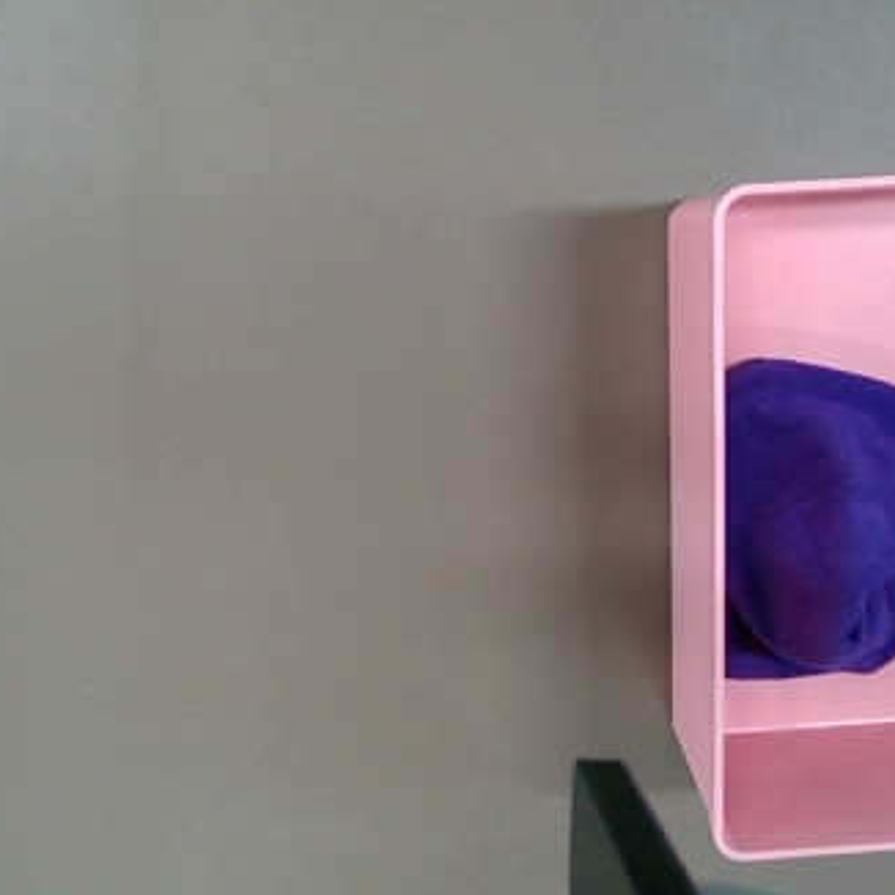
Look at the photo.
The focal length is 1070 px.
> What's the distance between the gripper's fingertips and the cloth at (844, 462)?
44.2 cm
